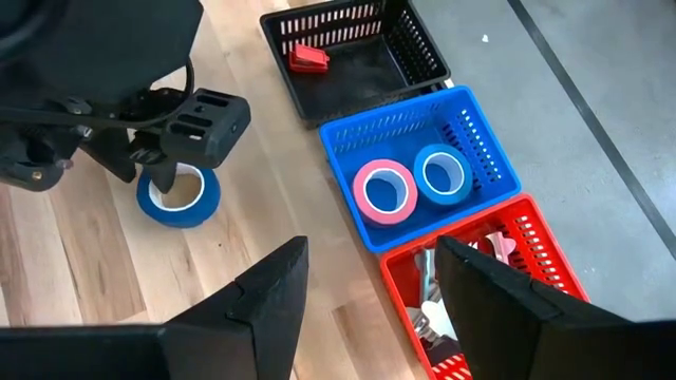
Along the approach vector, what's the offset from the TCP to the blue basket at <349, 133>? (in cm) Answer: 20.8 centimetres.
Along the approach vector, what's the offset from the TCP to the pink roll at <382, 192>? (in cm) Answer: 21.3 centimetres.
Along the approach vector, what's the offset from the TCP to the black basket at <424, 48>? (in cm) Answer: 27.5 centimetres.
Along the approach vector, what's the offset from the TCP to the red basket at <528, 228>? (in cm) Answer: 17.8 centimetres.
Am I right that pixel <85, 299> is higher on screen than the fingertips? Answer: No.
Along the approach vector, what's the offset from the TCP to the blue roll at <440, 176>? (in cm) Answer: 23.4 centimetres.
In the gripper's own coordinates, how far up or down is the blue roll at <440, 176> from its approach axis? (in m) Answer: 0.052 metres down.
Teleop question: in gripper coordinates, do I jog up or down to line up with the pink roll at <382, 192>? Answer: Down.
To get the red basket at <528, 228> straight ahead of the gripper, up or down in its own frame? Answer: Down.
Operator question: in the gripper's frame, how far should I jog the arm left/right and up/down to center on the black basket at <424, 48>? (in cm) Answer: 6.9 centimetres to the right; 7.1 centimetres up.
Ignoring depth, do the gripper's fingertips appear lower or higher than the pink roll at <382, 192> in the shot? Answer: Lower.
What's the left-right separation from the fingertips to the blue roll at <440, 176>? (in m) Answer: 0.087 metres to the right.
